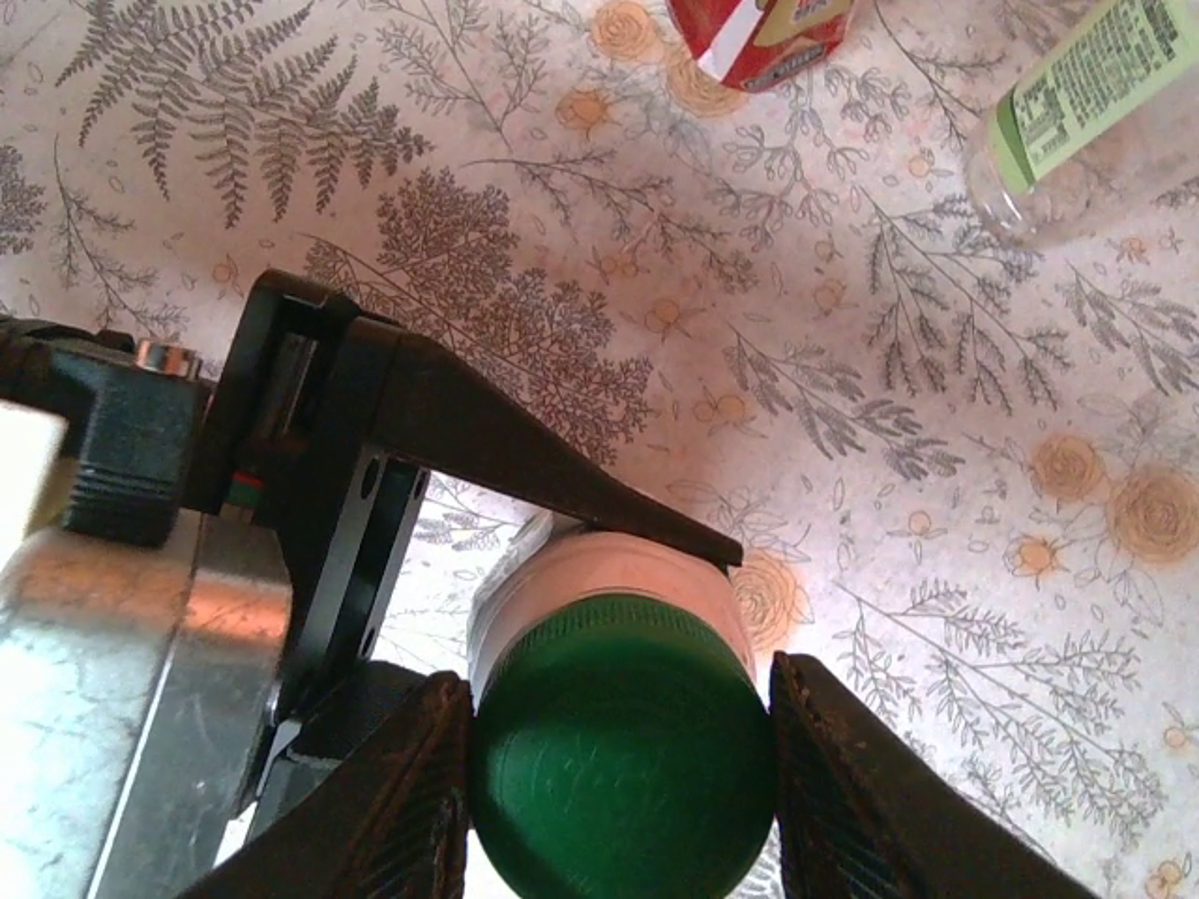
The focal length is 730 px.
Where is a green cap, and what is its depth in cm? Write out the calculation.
Location: (622, 740)
Edge pixels: (471, 746), (772, 746)
Apparent size = 772 - 471 = 301 px
True size ≈ 3.7 cm
Distance = focal length * true size / apparent size = 730 * 3.7 / 301 = 9.0 cm
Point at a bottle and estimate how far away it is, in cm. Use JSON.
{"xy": [1093, 135], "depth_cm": 22.8}
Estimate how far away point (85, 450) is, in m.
0.066
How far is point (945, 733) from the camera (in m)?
0.286
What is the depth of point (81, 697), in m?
0.059
